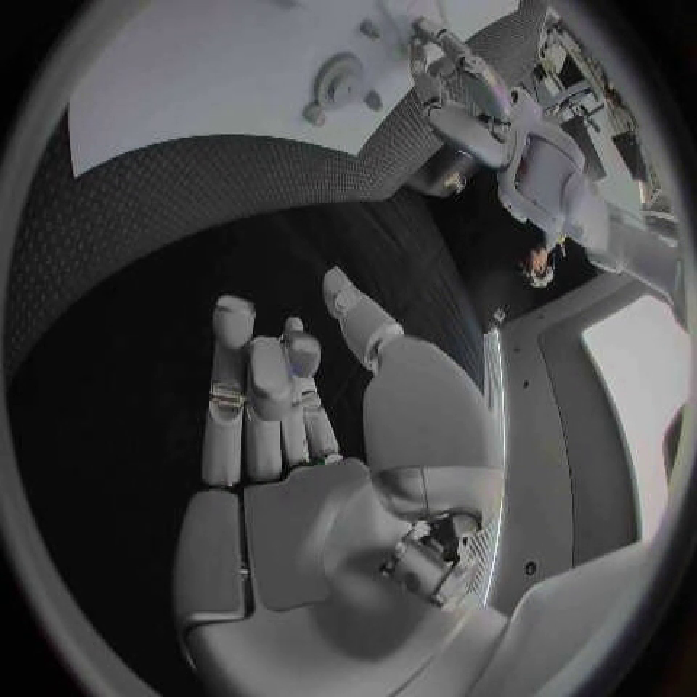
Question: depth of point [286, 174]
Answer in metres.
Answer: Around 0.247 metres.

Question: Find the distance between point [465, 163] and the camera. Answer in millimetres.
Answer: Around 1047 millimetres.

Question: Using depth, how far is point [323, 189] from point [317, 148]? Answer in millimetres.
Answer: Around 122 millimetres.

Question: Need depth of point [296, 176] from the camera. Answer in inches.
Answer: Around 10.5 inches.

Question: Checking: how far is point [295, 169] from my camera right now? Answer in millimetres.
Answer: Around 248 millimetres.

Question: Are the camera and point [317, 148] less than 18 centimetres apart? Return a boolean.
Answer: False

